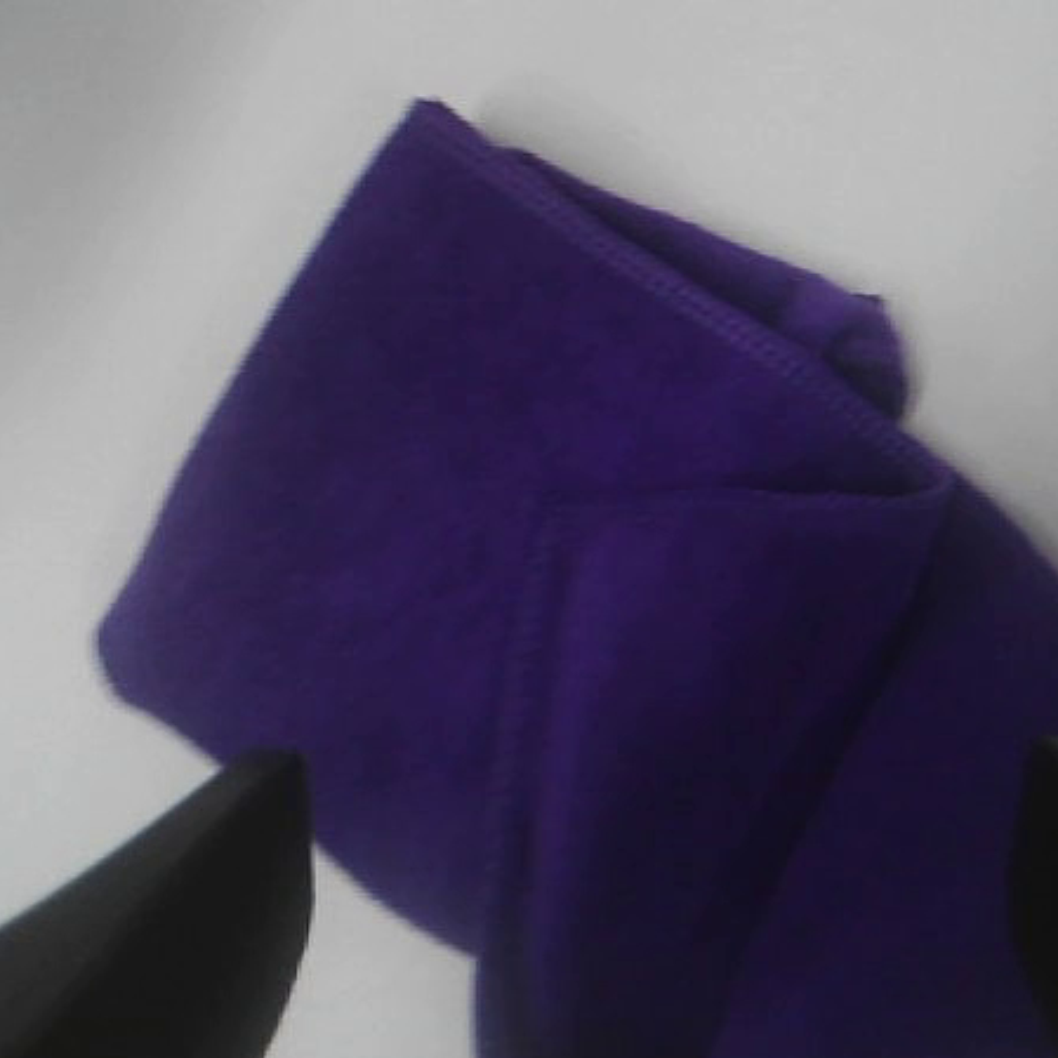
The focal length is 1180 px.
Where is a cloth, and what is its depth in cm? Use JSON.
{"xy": [663, 672], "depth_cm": 20.7}
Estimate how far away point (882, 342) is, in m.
0.22
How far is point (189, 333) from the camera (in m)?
0.24
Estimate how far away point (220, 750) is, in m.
0.22
